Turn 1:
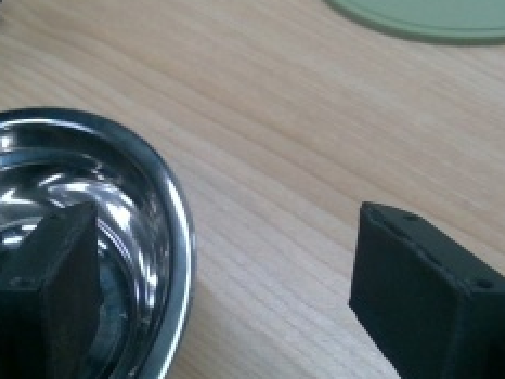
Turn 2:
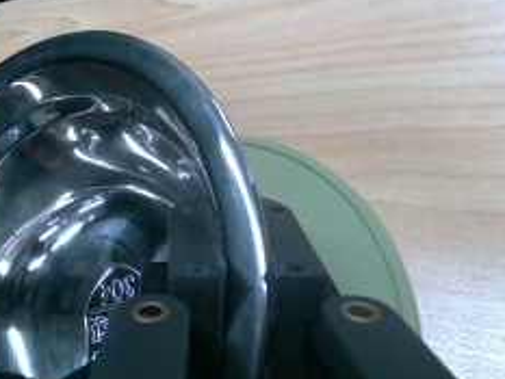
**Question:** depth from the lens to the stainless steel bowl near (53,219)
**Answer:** Around 0.169 m.

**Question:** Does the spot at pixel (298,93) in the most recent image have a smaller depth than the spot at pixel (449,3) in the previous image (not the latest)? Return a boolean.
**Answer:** True

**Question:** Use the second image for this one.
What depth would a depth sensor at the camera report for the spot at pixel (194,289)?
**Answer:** Around 0.076 m.

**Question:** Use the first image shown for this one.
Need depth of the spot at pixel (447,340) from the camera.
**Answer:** Around 0.077 m.

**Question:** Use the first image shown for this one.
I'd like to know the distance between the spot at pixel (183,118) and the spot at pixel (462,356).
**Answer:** Around 0.170 m.

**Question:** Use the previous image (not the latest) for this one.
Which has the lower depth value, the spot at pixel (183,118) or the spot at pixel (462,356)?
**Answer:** The spot at pixel (462,356).

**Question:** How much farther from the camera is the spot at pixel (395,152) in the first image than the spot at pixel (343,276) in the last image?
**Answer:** 0.057 m.

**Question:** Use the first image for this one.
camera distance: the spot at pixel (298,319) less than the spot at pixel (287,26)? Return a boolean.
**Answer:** True

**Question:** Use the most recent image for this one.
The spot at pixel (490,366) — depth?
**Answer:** Around 0.125 m.

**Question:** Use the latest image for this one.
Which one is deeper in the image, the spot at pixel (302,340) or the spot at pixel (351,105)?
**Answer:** The spot at pixel (351,105).

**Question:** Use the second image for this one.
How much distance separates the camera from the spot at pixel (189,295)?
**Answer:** Around 0.076 m.

